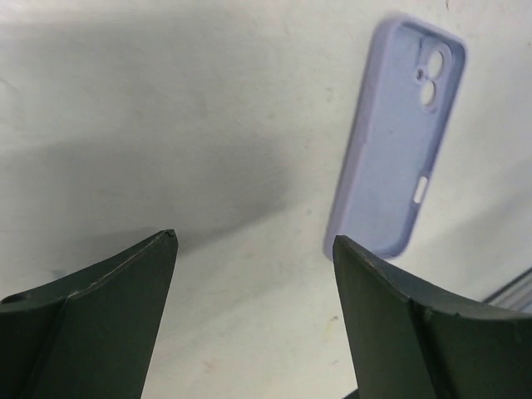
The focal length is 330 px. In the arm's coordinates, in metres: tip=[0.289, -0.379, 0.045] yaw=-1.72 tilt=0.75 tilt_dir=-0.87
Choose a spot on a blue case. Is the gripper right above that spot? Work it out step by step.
Blue case: pixel (397, 129)
Going straight down, the gripper lands at: (227, 220)
Gap right in the image ≈ 0.117 m
Gap up in the image ≈ 0.041 m
Image right, in the arm's axes = (cos(yaw), sin(yaw)) = (cos(-1.72), sin(-1.72)) = (-0.149, -0.989)
Image up, in the arm's axes = (-sin(yaw), cos(yaw)) = (0.989, -0.149)
Move = gap right · image right + gap up · image up = 0.117 · (-0.149, -0.989) + 0.041 · (0.989, -0.149) = (0.023, -0.122) m
Target = tip + move = (0.289, -0.379) + (0.023, -0.122) = (0.312, -0.501) m
Distance to move = √(0.023² + (-0.122)²) = 0.124 m
Lined up (within 0.02 m)? 0.124 ≥ 0.02, so no
